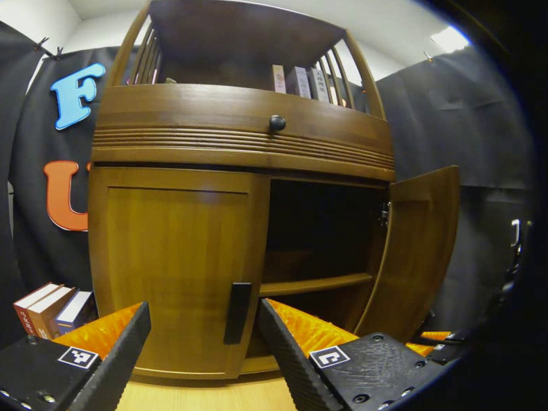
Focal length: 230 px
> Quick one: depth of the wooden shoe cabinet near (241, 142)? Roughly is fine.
Maybe 30 centimeters.
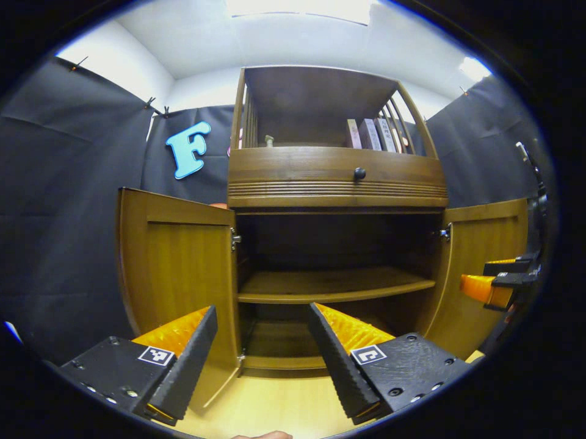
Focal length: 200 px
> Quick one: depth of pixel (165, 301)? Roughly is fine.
Maybe 16 centimeters.
